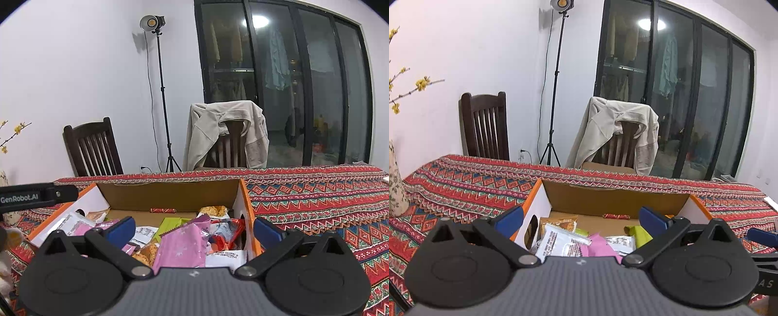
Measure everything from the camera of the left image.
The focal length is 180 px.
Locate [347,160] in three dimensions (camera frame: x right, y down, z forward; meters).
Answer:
(2.033, -0.200, 1.771)

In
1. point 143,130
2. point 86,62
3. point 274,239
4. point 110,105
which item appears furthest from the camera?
point 143,130

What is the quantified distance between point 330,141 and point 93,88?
2.46 meters

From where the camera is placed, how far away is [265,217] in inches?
12.55

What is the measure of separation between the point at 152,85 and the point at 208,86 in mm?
591

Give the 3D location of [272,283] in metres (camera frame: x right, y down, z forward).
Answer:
(0.025, 0.034, 0.046)

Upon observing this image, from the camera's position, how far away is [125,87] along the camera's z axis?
4.036 ft

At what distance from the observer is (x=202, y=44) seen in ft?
5.00

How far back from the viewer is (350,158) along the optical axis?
5.764 feet

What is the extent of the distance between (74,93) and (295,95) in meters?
2.22

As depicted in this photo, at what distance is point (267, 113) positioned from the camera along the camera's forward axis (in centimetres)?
206.1

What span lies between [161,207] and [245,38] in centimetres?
205.6

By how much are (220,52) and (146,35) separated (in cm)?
83.2

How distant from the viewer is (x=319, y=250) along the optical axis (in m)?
0.06

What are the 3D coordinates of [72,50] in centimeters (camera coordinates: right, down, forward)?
(-67.2, -68.7, 63.8)

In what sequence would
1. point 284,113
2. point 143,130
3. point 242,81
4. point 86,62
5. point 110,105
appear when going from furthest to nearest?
point 284,113, point 242,81, point 143,130, point 110,105, point 86,62

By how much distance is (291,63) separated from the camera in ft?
5.76

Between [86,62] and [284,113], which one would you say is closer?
[86,62]

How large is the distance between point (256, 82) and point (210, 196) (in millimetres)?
1774

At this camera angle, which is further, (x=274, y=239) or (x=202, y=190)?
(x=202, y=190)

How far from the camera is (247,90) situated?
1.79 meters

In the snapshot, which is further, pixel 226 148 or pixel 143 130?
pixel 143 130

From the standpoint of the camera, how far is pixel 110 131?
105.2 cm
